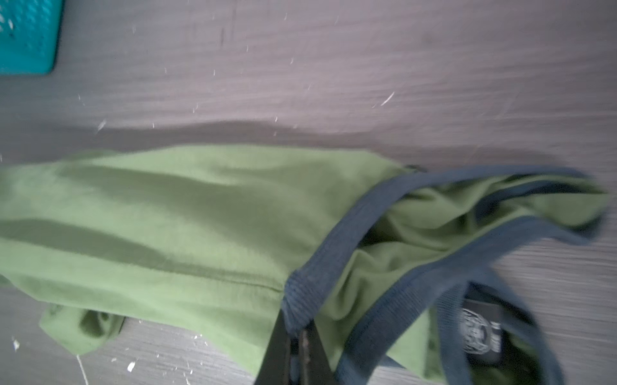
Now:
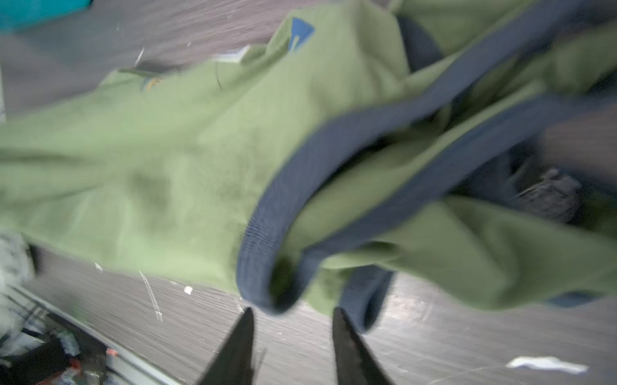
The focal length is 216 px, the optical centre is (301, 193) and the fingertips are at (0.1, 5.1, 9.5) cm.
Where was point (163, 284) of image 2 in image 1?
[100, 361]
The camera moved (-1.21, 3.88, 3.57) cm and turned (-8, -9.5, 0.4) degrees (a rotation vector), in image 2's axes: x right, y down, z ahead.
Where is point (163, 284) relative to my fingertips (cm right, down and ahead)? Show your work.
Match in image 1: (100, 361)
Lens distortion: small, but non-square pixels can throw off triangulation
Depth ≈ 27.6 cm
Right of the camera ≈ -17.6 cm
Down from the camera ≈ 10.8 cm
From the fingertips = (right, down, depth) − fingertips = (-17.6, 10.8, 27.6) − (0.1, 5.1, 9.5) = (-17.7, 5.7, 18.1) cm
Between the fingers? no
